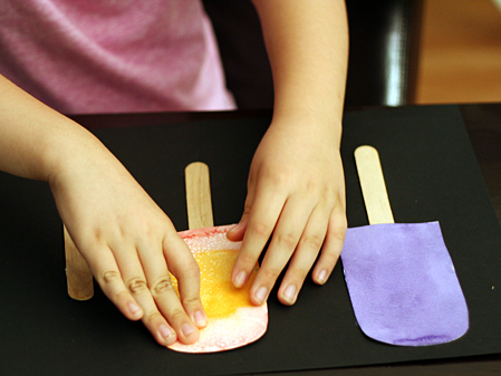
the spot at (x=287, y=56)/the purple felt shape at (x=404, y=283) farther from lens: spot at (x=287, y=56)
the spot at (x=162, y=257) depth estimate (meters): 0.54
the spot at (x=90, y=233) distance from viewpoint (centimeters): 54
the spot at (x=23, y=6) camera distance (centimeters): 70
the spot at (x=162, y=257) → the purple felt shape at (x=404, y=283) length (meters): 0.17
